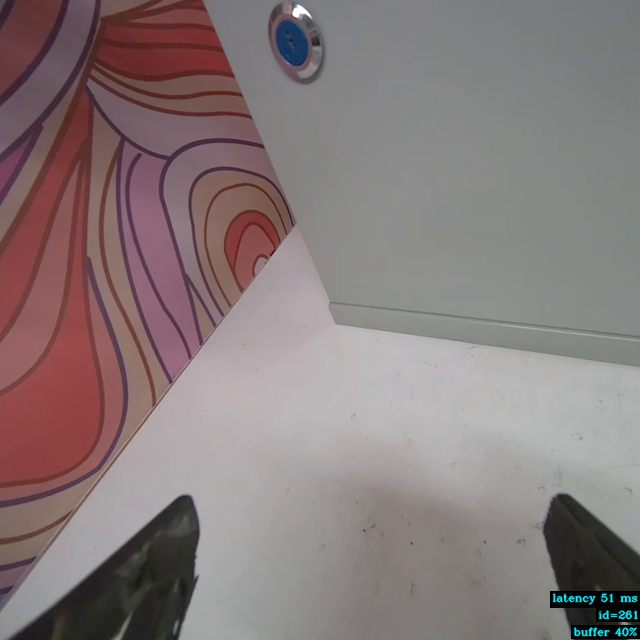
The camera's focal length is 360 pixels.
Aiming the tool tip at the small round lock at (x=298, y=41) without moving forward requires 3.0 cm left and 11.6 cm up.
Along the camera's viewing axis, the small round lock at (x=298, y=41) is 15.3 cm out.
